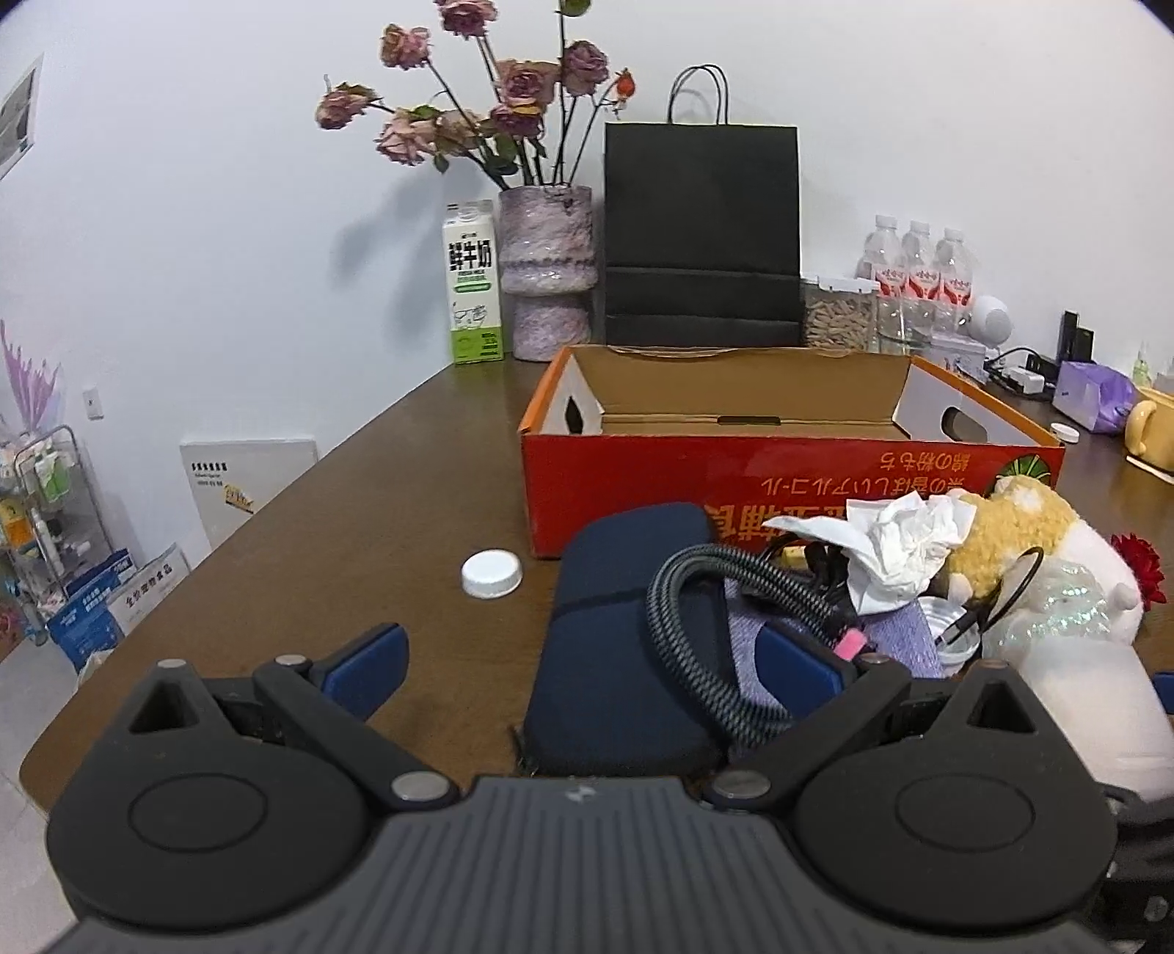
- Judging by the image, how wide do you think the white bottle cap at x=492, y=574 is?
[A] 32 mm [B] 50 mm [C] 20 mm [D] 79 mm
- A
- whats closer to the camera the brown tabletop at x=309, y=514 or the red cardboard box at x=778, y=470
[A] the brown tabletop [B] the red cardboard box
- B
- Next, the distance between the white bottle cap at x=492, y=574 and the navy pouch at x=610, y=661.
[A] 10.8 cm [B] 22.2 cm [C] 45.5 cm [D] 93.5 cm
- A
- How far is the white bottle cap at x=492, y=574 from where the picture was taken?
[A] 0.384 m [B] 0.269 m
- B
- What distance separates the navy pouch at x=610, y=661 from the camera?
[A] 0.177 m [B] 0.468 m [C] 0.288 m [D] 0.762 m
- A
